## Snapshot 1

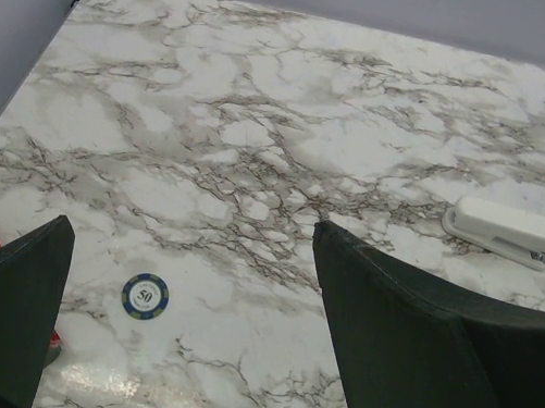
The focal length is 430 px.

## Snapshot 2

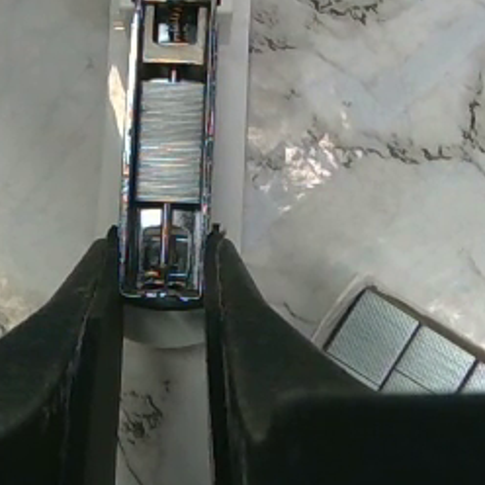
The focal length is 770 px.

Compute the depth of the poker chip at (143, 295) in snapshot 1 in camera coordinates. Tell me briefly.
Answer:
364 millimetres.
